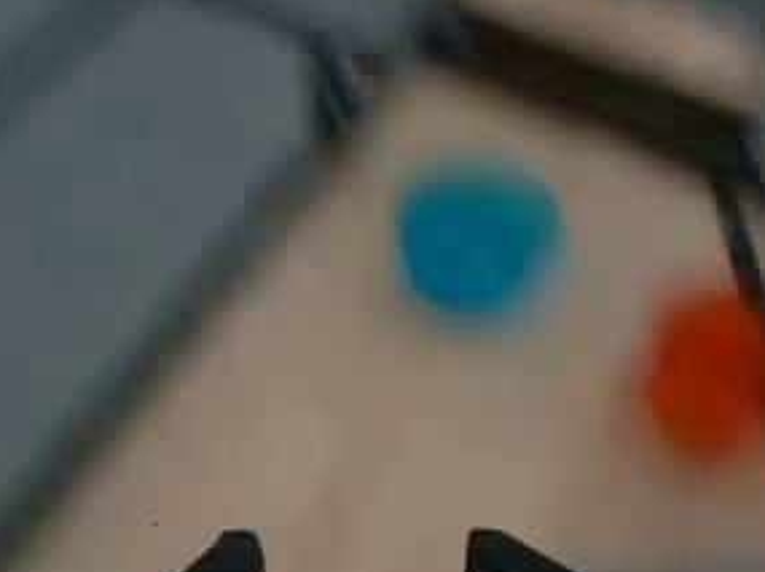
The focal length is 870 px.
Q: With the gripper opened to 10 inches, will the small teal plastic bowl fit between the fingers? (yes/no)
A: yes
